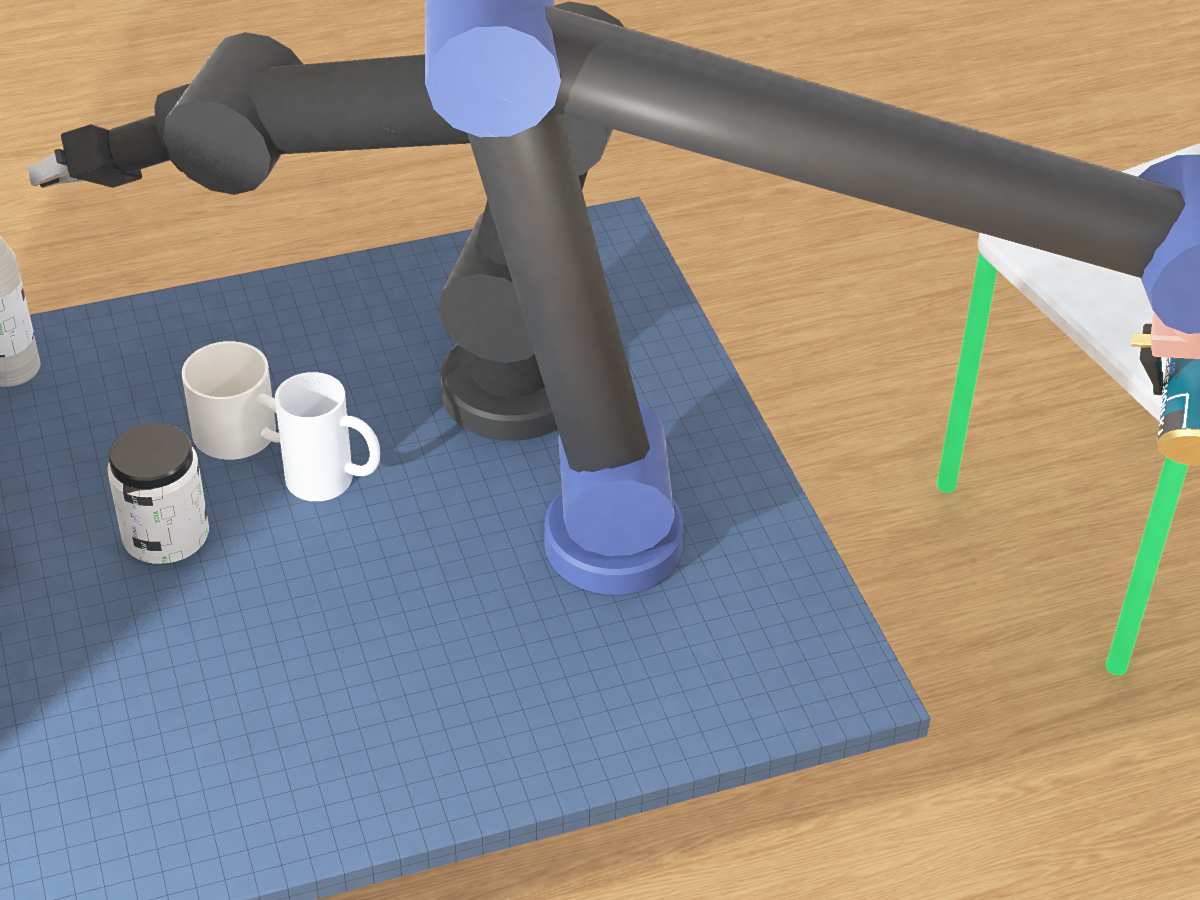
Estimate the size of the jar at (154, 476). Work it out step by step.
Actual size ≈ 13.2 cm
Endpoints: (145, 424), (169, 562)
Apparent size = √((169 - 145)² + (562 - 424)²) = 140 px
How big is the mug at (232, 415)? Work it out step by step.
Actual size ≈ 11.8 cm
Endpoints: (220, 342), (240, 458)
Apparent size = √((240 - 220)² + (458 - 342)²) = 118 px
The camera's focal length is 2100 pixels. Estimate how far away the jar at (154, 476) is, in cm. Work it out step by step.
Distance = focal length · actual size / apparent size = 2100 · 13.2 / 140 = 198.0 cm
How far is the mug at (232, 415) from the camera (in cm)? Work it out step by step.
Distance = focal length · actual size / apparent size = 2100 · 11.8 / 118 = 210.0 cm
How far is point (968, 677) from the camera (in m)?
2.75
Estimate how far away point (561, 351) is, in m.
1.77
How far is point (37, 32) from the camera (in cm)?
377.8
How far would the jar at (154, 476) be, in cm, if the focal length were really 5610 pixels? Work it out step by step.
Distance = focal length · actual size / apparent size = 5610 · 13.2 / 140 = 528.9 cm
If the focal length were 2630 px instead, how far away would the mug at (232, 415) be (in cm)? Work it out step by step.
Distance = focal length · actual size / apparent size = 2630 · 11.8 / 118 = 263.0 cm
